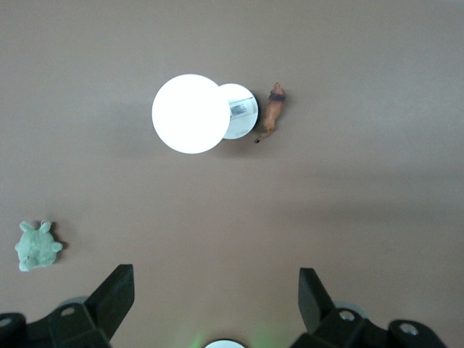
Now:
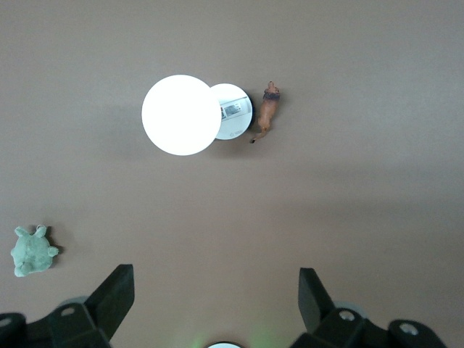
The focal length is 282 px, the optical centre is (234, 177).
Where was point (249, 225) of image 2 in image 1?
[252, 224]
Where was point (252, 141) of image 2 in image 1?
[257, 141]
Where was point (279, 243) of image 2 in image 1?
[281, 242]
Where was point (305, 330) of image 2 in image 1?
on the gripper
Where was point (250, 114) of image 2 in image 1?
[256, 114]
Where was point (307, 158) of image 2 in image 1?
[310, 159]
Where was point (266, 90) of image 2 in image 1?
[272, 91]
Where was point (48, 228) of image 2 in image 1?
[53, 223]
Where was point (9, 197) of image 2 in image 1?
[14, 192]
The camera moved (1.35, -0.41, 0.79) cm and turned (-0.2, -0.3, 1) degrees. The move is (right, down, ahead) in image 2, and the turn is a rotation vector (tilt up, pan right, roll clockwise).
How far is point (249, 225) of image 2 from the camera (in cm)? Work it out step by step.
Same point in image 1: (252, 224)
Lens distortion: small
Corrected for the turn = (252, 224) rotated by (0.2, 0.3, -1) degrees = (254, 223)
Parallax in x = 254 - 249 = 5 px, too small to triangulate
Depth by eye ≈ 66.8 cm
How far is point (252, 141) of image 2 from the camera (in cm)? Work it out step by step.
Same point in image 1: (257, 141)
Lens distortion: small
Corrected for the turn = (257, 141) rotated by (0.2, 0.3, -1) degrees = (258, 140)
Parallax in x = 258 - 252 = 6 px, too small to triangulate
Depth by eye ≈ 63.6 cm
